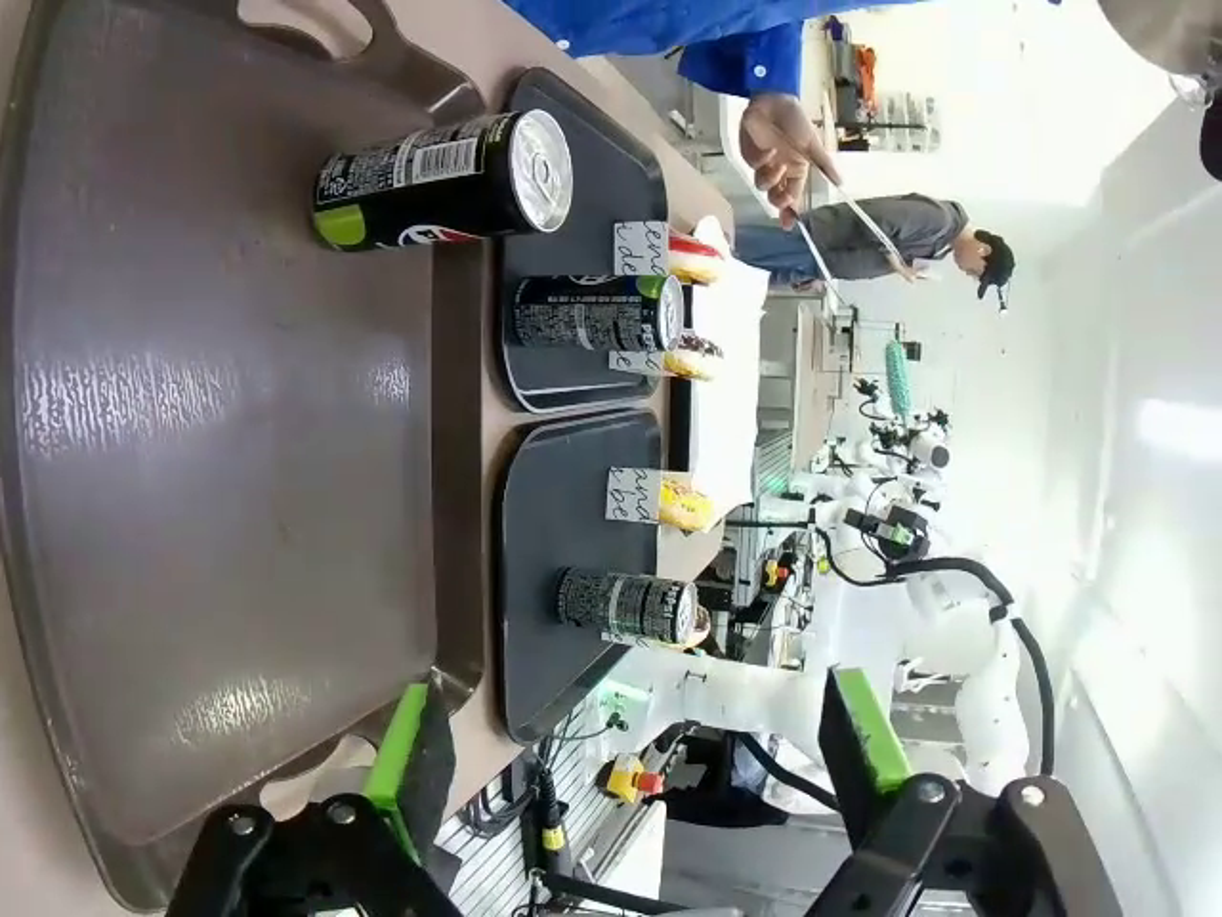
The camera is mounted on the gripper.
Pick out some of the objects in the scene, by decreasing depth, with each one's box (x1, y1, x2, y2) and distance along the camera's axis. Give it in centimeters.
white paper card: [605, 468, 663, 523], 68.3 cm
dark gray tray: [500, 69, 668, 413], 63.0 cm
white paper card: [613, 222, 670, 275], 61.8 cm
dark gray tray: [496, 411, 663, 743], 57.1 cm
black soda can: [556, 567, 697, 644], 54.6 cm
black soda can: [514, 275, 684, 352], 43.7 cm
dark gray tray: [0, 0, 483, 909], 26.6 cm
black soda can: [313, 111, 573, 250], 24.5 cm

